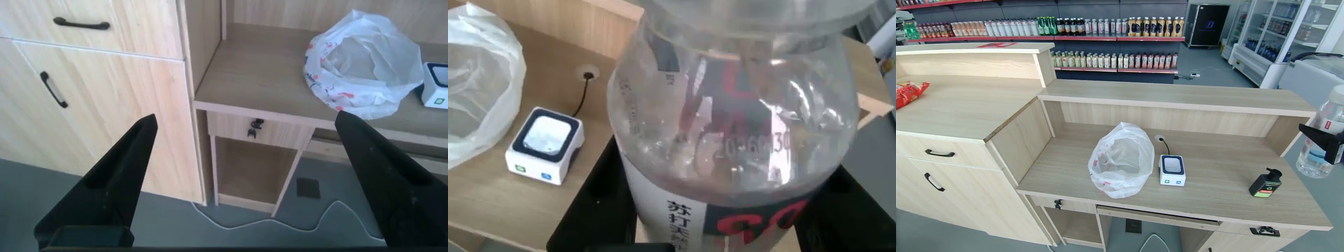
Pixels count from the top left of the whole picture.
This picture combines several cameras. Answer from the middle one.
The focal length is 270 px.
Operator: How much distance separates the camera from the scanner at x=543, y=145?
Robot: 467 mm.
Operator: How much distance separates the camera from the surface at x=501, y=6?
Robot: 667 mm.
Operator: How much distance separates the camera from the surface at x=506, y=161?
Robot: 494 mm.
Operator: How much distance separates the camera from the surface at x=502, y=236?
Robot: 433 mm.
